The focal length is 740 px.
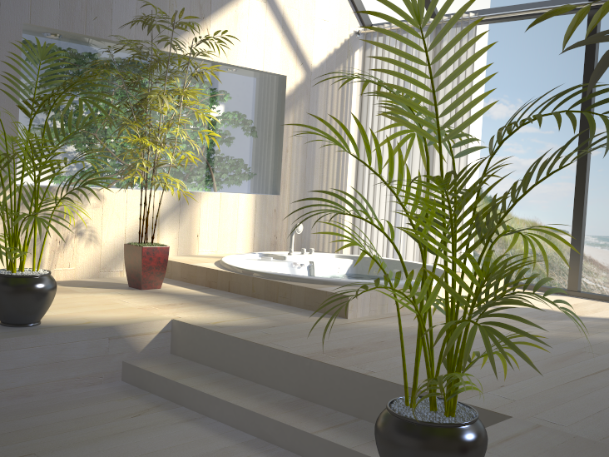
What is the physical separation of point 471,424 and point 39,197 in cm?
247

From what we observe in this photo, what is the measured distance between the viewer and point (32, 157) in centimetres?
311

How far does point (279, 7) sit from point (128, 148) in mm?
1926

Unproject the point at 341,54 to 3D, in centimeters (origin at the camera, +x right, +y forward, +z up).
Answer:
(32, 640, 152)

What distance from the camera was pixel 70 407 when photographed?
3.03m

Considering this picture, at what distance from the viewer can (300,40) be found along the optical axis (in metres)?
6.02

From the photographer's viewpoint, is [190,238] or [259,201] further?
[259,201]

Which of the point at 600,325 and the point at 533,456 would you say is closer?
the point at 533,456

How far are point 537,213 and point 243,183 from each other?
10.5 meters

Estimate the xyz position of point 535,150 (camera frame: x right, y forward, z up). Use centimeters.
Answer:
(465, 1482, 158)

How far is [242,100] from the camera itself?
18.7ft

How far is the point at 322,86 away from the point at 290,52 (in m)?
0.46

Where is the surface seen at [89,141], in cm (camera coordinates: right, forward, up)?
(-140, 479, 57)

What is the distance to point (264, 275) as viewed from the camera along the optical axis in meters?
4.40

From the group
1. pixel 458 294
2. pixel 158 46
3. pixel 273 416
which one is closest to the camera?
pixel 458 294

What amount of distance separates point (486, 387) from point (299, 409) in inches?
28.2

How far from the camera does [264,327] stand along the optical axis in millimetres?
3563

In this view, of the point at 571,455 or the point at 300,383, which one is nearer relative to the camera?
the point at 571,455

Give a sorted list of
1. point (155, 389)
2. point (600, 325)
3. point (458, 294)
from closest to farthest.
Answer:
1. point (458, 294)
2. point (155, 389)
3. point (600, 325)

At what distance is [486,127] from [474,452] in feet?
45.6

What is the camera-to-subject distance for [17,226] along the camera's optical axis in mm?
3239

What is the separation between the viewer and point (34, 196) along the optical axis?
10.6 feet

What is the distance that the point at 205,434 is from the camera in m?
2.81
